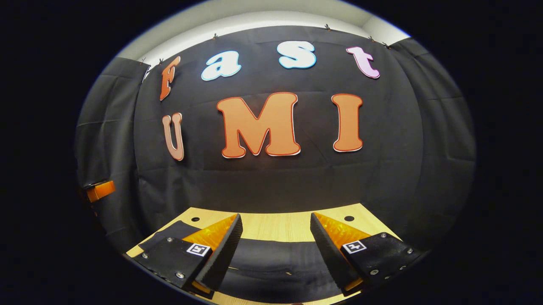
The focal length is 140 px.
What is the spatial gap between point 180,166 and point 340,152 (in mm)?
784

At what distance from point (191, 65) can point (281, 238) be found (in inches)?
41.60

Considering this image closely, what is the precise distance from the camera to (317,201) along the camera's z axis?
2.050 feet

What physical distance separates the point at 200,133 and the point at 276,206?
0.538 meters

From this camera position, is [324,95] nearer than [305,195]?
Yes

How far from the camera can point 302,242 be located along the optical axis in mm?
413

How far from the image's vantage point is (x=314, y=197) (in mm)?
618

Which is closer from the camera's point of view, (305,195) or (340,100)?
(340,100)

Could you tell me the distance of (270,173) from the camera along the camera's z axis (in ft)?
1.873

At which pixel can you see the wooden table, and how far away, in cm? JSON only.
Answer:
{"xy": [275, 226], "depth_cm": 54.7}

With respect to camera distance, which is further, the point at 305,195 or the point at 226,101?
the point at 305,195

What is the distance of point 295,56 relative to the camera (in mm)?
465

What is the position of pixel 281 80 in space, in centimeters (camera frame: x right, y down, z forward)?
(4.0, -36.0, 48.9)

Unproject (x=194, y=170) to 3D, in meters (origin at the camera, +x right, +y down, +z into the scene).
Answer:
(-0.383, 0.078, 0.580)

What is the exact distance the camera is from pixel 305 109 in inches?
20.05

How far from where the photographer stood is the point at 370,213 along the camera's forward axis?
52.1 cm

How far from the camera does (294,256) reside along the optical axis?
33.0 cm

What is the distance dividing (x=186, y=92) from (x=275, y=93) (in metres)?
0.443
